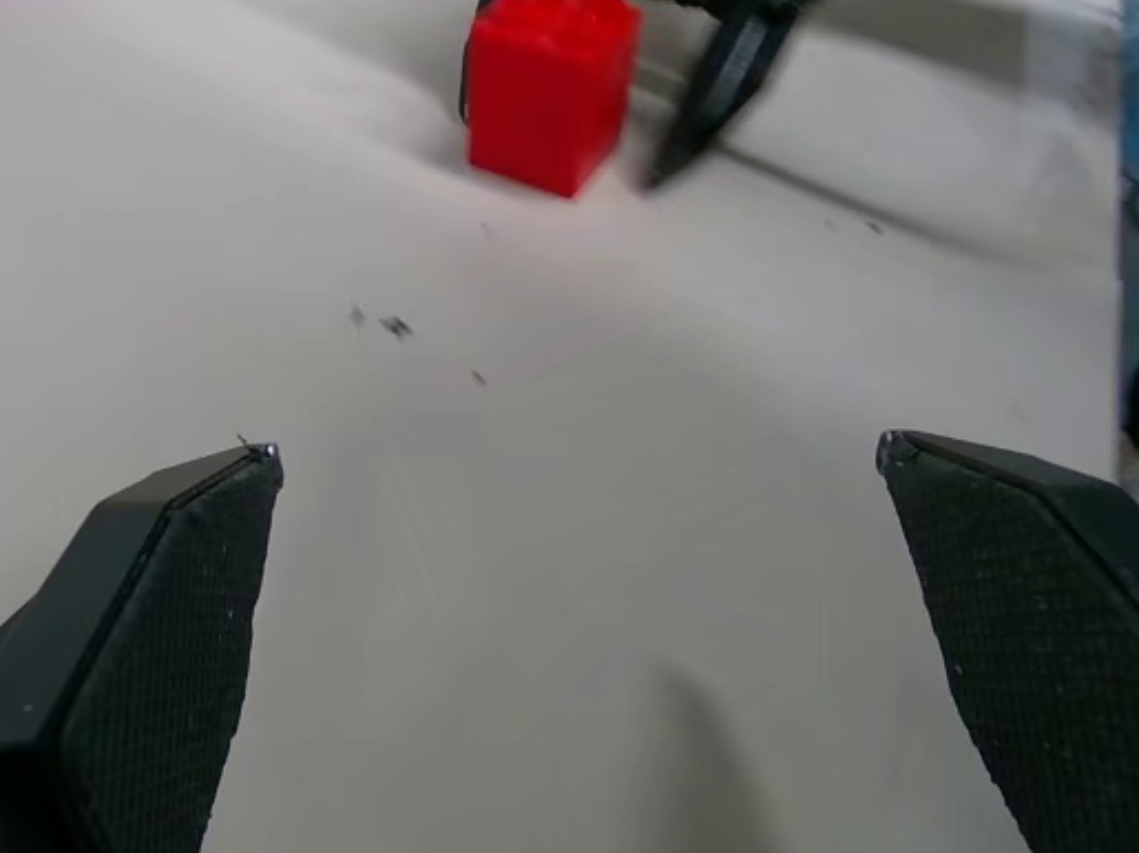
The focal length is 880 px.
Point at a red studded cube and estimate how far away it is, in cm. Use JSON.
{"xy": [554, 47], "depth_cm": 19.8}
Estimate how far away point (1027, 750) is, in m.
0.07
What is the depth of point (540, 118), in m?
0.21
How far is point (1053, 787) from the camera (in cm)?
7.1
